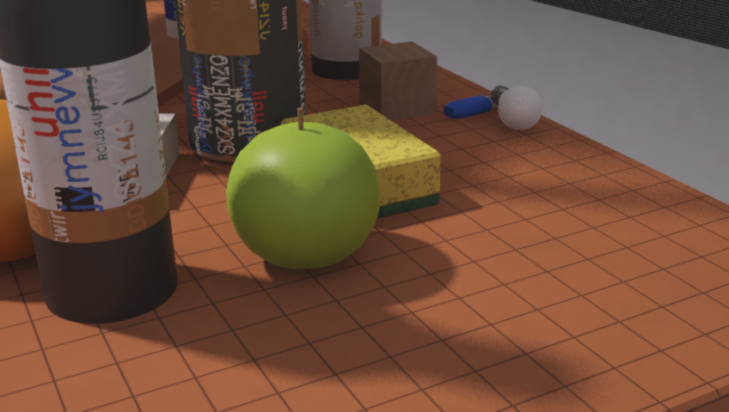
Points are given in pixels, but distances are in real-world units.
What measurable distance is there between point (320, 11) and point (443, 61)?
2821 mm

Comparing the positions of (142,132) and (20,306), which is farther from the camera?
(20,306)

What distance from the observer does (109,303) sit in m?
0.40

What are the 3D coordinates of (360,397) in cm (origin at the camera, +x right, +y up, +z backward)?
(-0.1, -7.3, -35.1)

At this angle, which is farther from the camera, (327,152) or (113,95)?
(327,152)

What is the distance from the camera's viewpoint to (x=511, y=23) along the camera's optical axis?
12.962ft

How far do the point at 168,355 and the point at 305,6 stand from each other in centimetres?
60.4

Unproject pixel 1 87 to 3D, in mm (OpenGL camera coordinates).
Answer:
(-264, 86, -666)

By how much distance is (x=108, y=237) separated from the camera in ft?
1.26

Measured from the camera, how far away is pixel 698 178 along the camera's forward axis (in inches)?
97.14

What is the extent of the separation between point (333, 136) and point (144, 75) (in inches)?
3.59

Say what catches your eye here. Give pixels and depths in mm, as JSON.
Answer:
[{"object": "cube", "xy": [398, 80], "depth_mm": 613}]

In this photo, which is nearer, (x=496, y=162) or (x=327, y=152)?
(x=327, y=152)

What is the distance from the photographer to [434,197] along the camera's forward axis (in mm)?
500

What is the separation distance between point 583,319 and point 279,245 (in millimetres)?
137

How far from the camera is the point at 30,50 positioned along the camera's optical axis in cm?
34.7

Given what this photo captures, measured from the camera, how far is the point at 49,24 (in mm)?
342

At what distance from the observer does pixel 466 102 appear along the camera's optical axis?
625 millimetres
